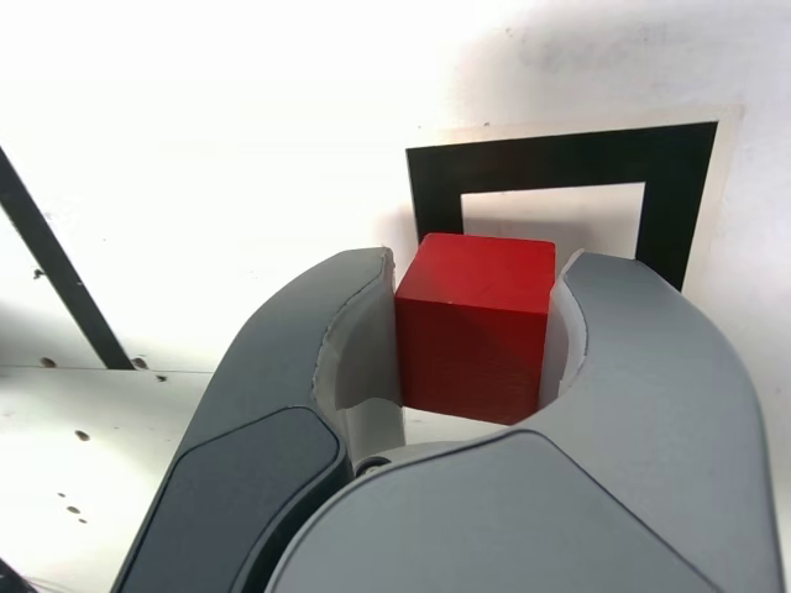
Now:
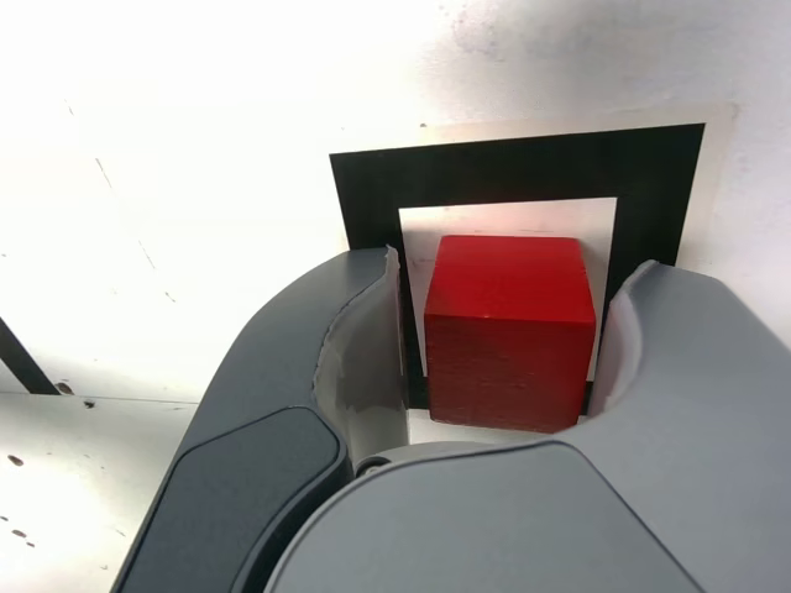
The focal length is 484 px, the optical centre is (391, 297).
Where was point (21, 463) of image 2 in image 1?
[87, 439]
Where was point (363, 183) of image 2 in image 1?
[433, 173]
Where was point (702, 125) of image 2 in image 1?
[715, 123]
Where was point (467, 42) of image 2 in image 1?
[527, 57]
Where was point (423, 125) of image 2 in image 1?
[487, 124]
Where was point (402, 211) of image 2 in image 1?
[464, 197]
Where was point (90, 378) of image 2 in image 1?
[167, 353]
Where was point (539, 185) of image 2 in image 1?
[580, 173]
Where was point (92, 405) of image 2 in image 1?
[164, 379]
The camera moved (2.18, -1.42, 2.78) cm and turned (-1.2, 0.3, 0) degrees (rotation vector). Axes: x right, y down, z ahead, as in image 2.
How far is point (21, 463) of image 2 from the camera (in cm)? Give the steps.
Match in image 1: (87, 439)
Lens distortion: small
Without the rotation = (87, 439) rotated by (1.2, -0.3, 0) degrees = (85, 429)
Parallax in x = 85 - 21 = 64 px
Pixels from centre = 85 - 391 = -306 px
Depth = (focal length * move right - pixels from centre * move ahead) / parallax = (484 * 2.18 - (-306) * 2.78) / 64 = (1055.12 - (-850.68)) / 64 = 1905.8 / 64 = 29.8 cm
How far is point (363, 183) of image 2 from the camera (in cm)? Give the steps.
Match in image 1: (433, 173)
Lens distortion: small
Without the rotation = (433, 173) rotated by (1.2, -0.3, 0) degrees = (431, 162)
Parallax in x = 431 - 363 = 68 px
Pixels from centre = 431 - 391 = 40 px
Depth = (focal length * move right - pixels from centre * move ahead) / parallax = (484 * 2.18 - 40 * 2.78) / 68 = (1055.12 - 111.2) / 68 = 943.92 / 68 = 13.9 cm
